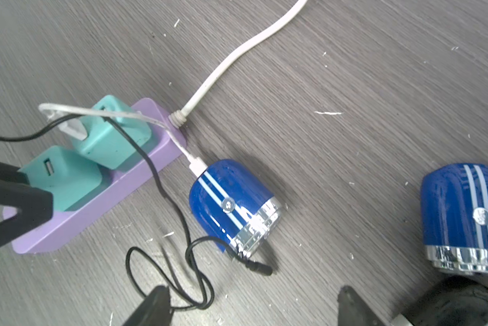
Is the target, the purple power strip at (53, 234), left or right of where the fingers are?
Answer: To center on the purple power strip at (53, 234), the arm must translate left.
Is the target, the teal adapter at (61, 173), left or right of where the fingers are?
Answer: To center on the teal adapter at (61, 173), the arm must translate left.
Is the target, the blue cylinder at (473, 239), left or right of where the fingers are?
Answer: To center on the blue cylinder at (473, 239), the arm must translate right.
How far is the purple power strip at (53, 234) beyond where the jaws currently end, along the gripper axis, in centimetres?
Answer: In the pointing direction, the distance still to close between the jaws and the purple power strip at (53, 234) is 9.9 cm.
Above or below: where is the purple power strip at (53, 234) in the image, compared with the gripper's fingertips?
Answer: The purple power strip at (53, 234) appears above the gripper's fingertips in the image.
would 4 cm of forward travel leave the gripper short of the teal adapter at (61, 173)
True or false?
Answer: True
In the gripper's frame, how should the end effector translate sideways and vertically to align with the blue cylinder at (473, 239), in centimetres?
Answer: The in-plane displacement from the gripper axis to the blue cylinder at (473, 239) amounts to 13.4 cm to the right and 3.3 cm down.
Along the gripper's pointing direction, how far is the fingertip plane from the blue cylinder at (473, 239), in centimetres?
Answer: Projected onto the approach axis, the distance from the fingertips to the blue cylinder at (473, 239) comes to 6.2 cm.
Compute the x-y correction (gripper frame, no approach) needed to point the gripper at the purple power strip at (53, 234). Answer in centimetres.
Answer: To line the gripper up with the purple power strip at (53, 234) in its own frame, it should move 17.5 cm to the left and 6.6 cm down.
